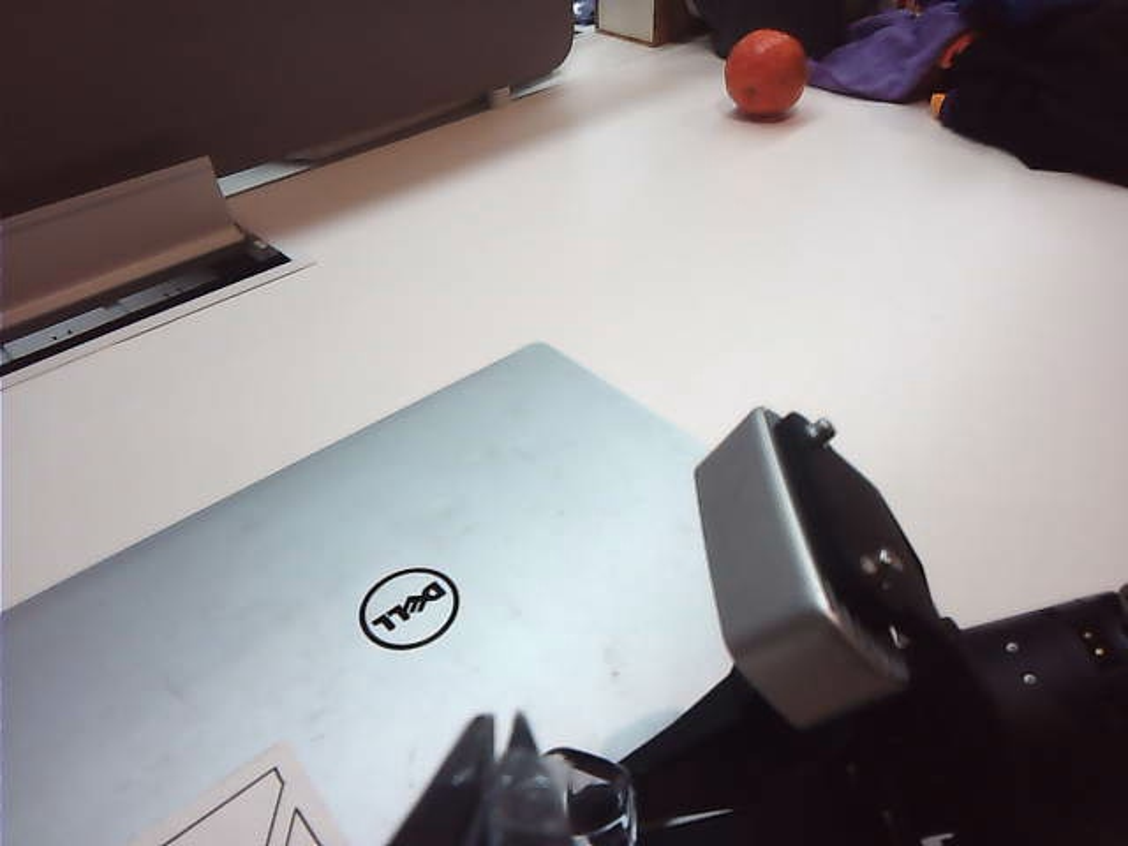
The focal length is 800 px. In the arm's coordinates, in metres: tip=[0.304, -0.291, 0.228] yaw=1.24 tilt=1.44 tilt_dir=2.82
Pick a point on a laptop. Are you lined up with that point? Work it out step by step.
Laptop: at (439, 531)
Going straight down, the gripper lands: below the image
Gap right in the image: about -0.066 m
Gap up in the image: about 0.205 m
Image right, in the arm's axes = (cos(yaw), sin(yaw)) = (cos(1.24), sin(1.24)) = (0.325, 0.946)
Image up, in the arm's axes = (-sin(yaw), cos(yaw)) = (-0.946, 0.325)
Move = gap right * image right + gap up * image up = -0.066 * (0.325, 0.946) + 0.205 * (-0.946, 0.325) = (-0.215, 0.004) m
Target = tip + move = (0.304, -0.291) + (-0.215, 0.004) = (0.089, -0.287) m
Distance to move = sqrt((-0.215)^2 + 0.004^2) = 0.215 m
Lined up (within 0.02 m)? 0.215 >= 0.02, so no
